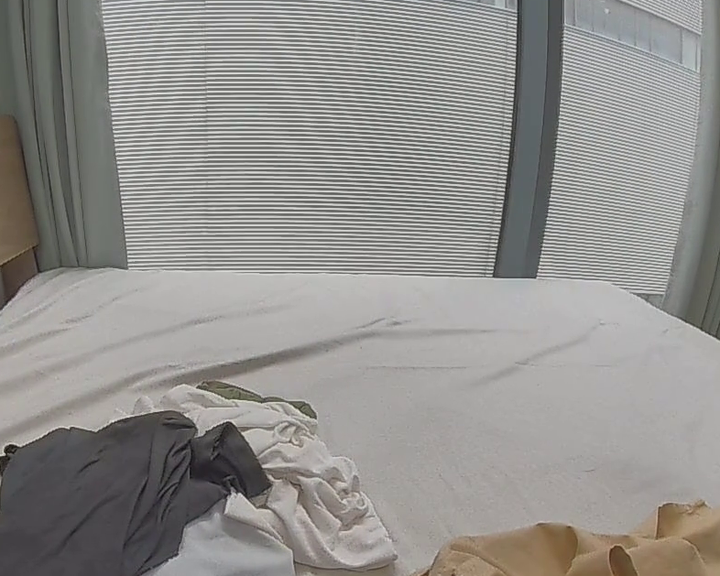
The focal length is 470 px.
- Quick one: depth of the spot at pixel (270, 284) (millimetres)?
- 1266 mm
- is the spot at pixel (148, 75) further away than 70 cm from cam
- yes
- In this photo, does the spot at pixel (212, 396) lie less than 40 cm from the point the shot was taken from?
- no
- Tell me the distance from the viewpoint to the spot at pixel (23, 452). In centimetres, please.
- 41.0 cm
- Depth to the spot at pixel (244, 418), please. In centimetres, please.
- 52.4 cm
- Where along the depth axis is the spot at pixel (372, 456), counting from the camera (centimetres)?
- 58.5 cm
